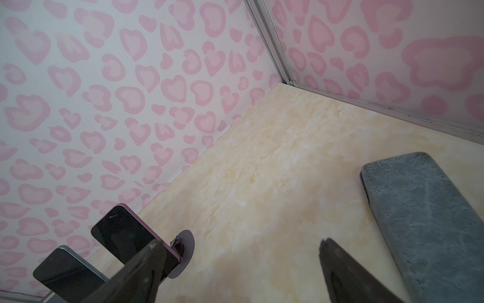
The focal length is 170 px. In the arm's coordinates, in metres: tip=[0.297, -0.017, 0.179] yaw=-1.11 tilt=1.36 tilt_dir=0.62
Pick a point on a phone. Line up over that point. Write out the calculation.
Phone: at (121, 231)
Where the gripper would land: (327, 300)
Gap right in the image ≈ -0.269 m
Gap up in the image ≈ 0.094 m
Image right, in the arm's axes = (cos(yaw), sin(yaw)) = (cos(-1.11), sin(-1.11)) = (0.445, -0.896)
Image up, in the arm's axes = (-sin(yaw), cos(yaw)) = (0.896, 0.445)
Move = gap right × image right + gap up × image up = -0.269 × (0.445, -0.896) + 0.094 × (0.896, 0.445) = (-0.035, 0.283) m
Goal = tip + move = (0.297, -0.017) + (-0.035, 0.283) = (0.262, 0.266) m
Distance to move = √((-0.035)² + 0.283²) = 0.285 m
Lined up to begin with (within 0.02 m)? 0.285 ≥ 0.02, so no
